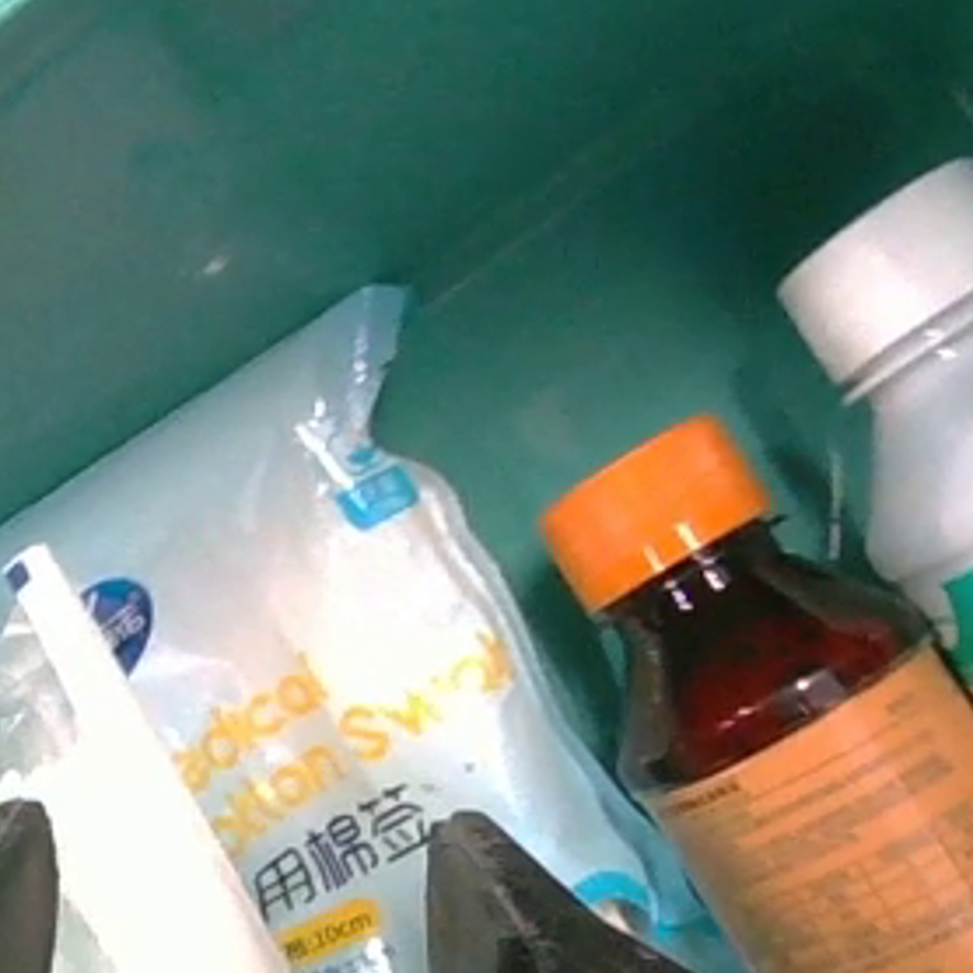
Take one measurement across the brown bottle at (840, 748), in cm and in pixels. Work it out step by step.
True span: about 3.9 cm
Edge pixels: (680, 849), (951, 680)
Span in the image = sqrt((951 - 680)^2 + (849 - 680)^2) = 319 px
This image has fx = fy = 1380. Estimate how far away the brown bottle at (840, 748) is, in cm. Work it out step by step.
Distance = focal length * true span / span in the image = 1380 * 3.9 / 319 = 16.9 cm
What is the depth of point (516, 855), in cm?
12.6
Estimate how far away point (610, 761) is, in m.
0.212
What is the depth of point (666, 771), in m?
0.177
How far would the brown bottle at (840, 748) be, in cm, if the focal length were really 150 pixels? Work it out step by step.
Distance = focal length * true span / span in the image = 150 * 3.9 / 319 = 1.8 cm
